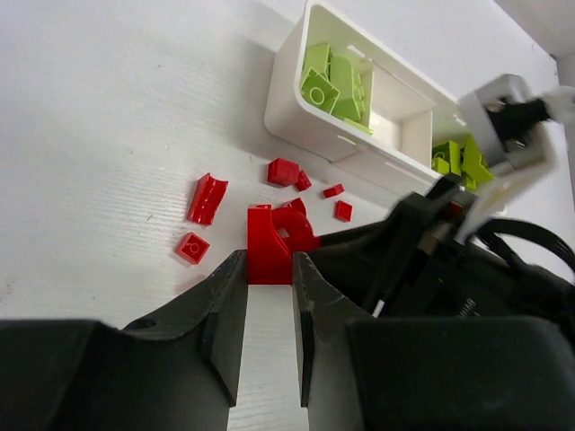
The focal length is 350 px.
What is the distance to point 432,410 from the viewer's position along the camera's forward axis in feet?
0.095

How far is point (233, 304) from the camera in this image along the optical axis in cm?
10.7

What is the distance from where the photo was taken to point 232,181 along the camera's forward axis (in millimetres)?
267

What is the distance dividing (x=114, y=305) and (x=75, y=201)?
66 millimetres

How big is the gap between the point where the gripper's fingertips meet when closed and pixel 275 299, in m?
0.130

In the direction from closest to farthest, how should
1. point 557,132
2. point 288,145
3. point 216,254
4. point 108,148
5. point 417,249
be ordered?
point 557,132, point 417,249, point 108,148, point 216,254, point 288,145

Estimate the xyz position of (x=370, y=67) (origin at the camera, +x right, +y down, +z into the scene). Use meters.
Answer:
(0.073, -0.137, 0.314)

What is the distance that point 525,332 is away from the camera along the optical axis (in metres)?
0.033

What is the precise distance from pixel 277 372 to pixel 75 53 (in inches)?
10.11

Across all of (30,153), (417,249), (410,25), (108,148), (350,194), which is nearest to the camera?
(417,249)

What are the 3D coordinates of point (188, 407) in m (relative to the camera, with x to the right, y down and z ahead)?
(-0.019, 0.036, 0.067)

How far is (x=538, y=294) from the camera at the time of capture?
0.521 feet

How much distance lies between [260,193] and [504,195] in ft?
0.573

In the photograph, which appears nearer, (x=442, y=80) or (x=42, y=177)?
(x=42, y=177)

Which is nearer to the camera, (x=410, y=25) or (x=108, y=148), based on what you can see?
(x=108, y=148)

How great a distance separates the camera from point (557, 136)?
13.5 cm

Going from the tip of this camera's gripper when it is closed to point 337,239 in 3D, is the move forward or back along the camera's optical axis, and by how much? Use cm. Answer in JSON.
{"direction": "forward", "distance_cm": 10.8}

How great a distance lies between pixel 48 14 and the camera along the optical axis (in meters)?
0.215

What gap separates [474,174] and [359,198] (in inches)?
5.67

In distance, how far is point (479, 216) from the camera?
0.161 metres

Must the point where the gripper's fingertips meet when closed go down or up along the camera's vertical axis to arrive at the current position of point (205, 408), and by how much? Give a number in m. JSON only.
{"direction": "down", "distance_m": 0.023}

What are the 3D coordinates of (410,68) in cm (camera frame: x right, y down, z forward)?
(10.8, -13.6, 31.3)

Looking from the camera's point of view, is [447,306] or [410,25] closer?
[447,306]

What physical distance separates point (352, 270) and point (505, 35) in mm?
628

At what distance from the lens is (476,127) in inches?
5.98

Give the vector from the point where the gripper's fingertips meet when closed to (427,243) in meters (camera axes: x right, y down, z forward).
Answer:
(0.069, -0.006, 0.011)

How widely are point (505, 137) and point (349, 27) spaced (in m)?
0.183
